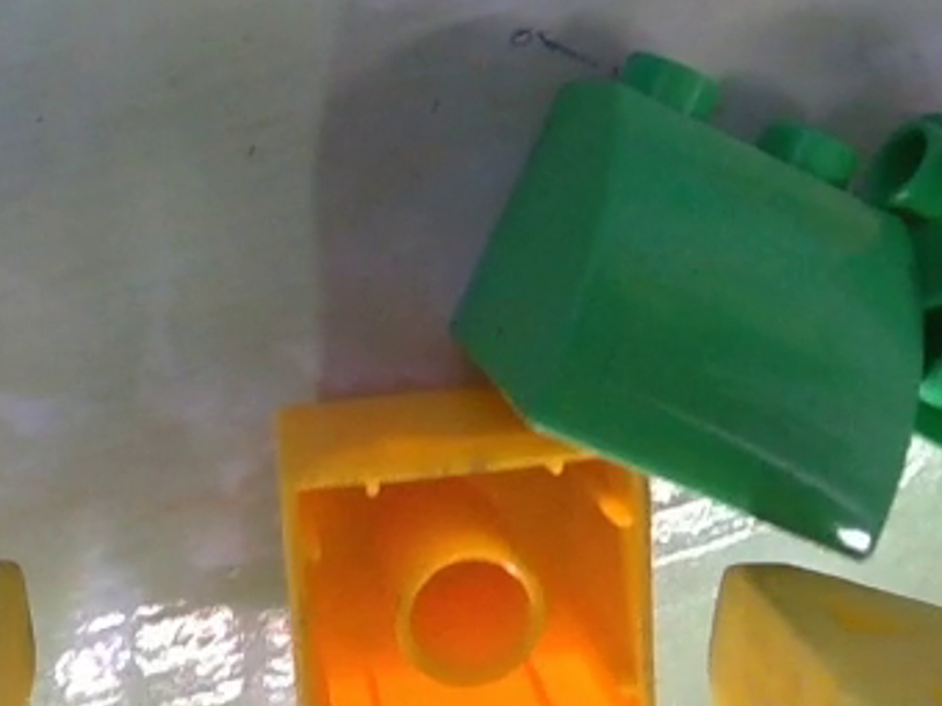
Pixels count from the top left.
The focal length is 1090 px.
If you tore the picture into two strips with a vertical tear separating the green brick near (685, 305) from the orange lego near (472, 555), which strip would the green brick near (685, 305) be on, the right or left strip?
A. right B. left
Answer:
A
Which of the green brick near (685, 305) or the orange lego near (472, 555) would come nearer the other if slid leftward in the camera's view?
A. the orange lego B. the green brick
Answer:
B
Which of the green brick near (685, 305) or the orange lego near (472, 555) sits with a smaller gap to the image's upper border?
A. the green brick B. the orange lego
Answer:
A
